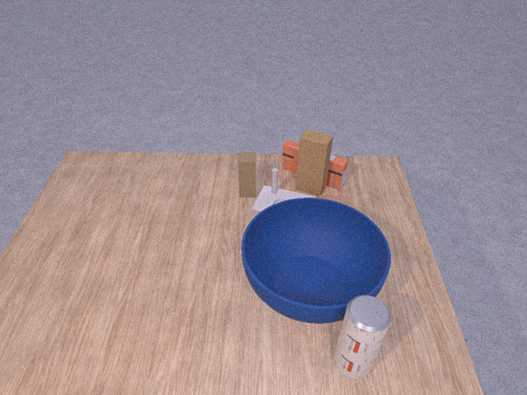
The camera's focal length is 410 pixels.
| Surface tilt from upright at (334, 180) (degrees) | 0 |
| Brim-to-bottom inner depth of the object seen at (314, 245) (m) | 0.091 |
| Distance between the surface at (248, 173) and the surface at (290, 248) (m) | 0.182 |
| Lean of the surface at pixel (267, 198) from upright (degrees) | 90 |
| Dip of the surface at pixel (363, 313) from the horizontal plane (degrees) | 0 |
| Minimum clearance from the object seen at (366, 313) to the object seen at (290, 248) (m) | 0.007 |
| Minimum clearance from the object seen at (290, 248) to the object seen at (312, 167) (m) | 0.119 |
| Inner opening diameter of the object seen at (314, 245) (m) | 0.216 |
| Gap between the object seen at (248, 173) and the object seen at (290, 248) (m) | 0.131 |
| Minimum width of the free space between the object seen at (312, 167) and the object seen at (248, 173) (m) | 0.085 |
